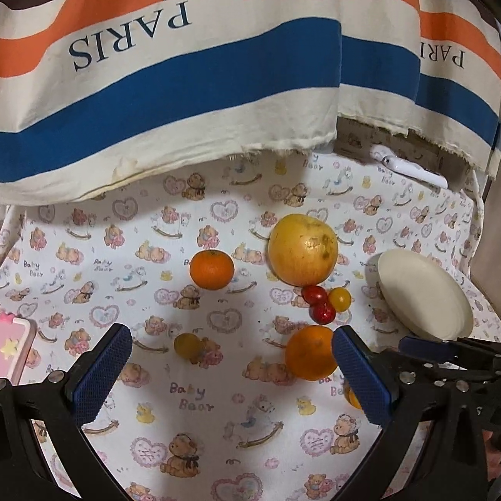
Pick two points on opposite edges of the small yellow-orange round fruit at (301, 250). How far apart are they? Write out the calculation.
Real size ≈ 8.4 cm
Edges: (268, 241), (336, 261)
Apparent size = sqrt((336 - 268)^2 + (261 - 241)^2) = 71 px
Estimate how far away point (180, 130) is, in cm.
19.0
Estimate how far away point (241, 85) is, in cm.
16.6
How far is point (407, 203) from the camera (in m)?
0.307
